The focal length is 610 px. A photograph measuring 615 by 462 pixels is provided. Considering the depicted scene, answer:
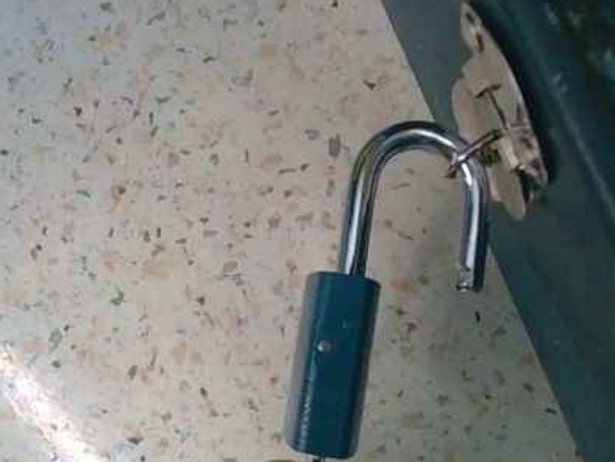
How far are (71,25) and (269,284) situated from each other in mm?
82

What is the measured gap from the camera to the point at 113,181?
14.5 cm

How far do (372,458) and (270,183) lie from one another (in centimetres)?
6.4

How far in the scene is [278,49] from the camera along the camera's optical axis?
0.14 m

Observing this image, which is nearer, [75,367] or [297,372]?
[297,372]

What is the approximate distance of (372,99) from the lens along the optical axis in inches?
5.48

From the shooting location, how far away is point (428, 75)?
12.2 centimetres

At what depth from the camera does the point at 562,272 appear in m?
0.08

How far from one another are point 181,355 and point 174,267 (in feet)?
0.07

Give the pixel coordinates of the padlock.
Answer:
(331, 367)

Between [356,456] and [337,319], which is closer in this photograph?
[337,319]

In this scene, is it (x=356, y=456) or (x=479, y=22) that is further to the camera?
(x=356, y=456)

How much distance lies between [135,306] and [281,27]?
0.240 feet

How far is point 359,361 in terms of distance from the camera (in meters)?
0.08

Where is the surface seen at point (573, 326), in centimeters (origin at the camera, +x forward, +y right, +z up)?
(8.6, 3.8, -1.4)

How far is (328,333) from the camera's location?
81mm

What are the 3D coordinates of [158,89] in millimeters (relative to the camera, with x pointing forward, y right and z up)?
(147, -35, 33)

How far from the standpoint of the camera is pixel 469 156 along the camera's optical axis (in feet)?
0.28
